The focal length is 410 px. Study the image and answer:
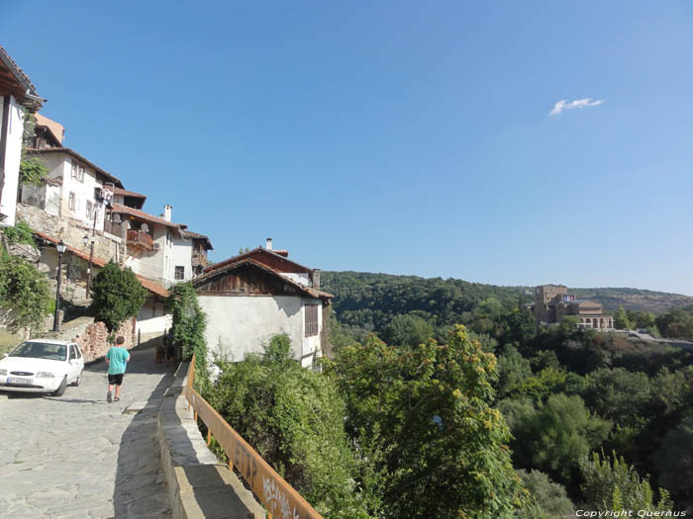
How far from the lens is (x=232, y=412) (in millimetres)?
8539

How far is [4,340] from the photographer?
48.0 feet

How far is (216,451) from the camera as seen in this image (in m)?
6.32

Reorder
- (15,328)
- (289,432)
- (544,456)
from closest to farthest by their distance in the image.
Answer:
(289,432), (15,328), (544,456)

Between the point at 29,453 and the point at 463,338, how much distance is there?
951 centimetres

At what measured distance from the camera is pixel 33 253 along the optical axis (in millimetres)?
21219

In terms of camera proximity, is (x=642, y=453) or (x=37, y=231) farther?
(x=642, y=453)

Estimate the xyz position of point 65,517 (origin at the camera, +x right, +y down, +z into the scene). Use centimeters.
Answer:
(-290, 267, 423)

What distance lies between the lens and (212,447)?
21.3 feet

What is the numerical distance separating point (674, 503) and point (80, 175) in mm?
52792

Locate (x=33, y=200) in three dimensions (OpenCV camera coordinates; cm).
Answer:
(-2072, -393, 2702)

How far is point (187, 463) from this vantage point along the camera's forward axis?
4336mm

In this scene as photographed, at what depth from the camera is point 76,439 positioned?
7.14 metres

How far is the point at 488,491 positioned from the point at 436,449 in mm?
1611

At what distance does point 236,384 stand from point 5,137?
11798 mm

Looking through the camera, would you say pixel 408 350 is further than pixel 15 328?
No

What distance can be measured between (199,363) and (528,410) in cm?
4700

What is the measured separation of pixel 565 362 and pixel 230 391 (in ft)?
268

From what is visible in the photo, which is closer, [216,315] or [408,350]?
[408,350]

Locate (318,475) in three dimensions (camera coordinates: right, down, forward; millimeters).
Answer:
(-429, 3299, 6215)

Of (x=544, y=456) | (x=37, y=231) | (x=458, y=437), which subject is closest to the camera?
(x=458, y=437)

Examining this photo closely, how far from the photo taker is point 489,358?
1075cm

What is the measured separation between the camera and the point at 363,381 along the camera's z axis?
1332 centimetres
